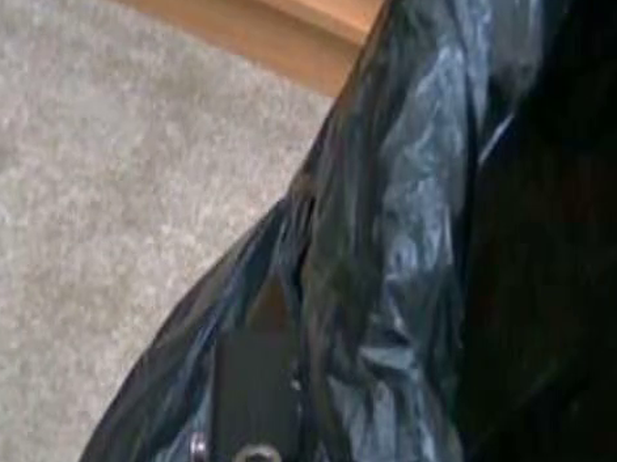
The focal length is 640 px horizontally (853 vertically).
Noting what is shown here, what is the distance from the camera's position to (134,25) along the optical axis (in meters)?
0.631

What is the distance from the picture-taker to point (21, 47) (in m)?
0.568

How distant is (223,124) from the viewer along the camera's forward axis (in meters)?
0.581

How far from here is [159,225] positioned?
0.492 metres

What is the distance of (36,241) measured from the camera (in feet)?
1.479

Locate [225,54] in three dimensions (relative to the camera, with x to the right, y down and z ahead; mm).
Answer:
(-83, -130, 641)

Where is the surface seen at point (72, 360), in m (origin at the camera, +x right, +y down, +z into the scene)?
(-0.155, 0.063, 0.403)

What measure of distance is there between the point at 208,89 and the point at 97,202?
0.160 m

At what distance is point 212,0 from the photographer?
24.70 inches

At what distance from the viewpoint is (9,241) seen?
444 millimetres

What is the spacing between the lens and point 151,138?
0.547 meters

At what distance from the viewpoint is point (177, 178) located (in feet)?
1.727

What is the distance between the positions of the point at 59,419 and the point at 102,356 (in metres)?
0.045

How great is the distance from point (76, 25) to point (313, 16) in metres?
0.225

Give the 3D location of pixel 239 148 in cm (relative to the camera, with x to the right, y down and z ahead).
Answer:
(-6.3, -5.4, 56.9)
